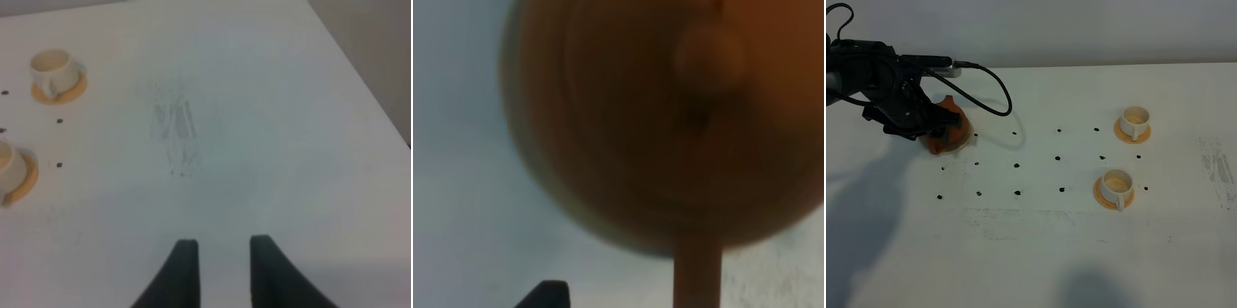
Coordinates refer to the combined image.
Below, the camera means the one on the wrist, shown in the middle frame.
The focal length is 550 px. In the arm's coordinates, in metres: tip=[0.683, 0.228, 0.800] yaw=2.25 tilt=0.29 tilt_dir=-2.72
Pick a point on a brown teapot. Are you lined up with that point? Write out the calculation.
Brown teapot: at (693, 90)
Where the gripper would land: (700, 289)
Gap right in the image ≈ -0.002 m
Gap up in the image ≈ 0.047 m
Image right, in the arm's axes = (cos(yaw), sin(yaw)) = (cos(2.25), sin(2.25)) = (-0.628, 0.778)
Image up, in the arm's axes = (-sin(yaw), cos(yaw)) = (-0.778, -0.628)
Move = gap right × image right + gap up × image up = -0.002 × (-0.628, 0.778) + 0.047 × (-0.778, -0.628) = (-0.035, -0.031) m
Target = tip + move = (0.683, 0.228) + (-0.035, -0.031) = (0.648, 0.197) m
Length of the move = √((-0.035)² + (-0.031)²) = 0.047 m
Lined up (within 0.02 m)? 0.047 ≥ 0.02, so no
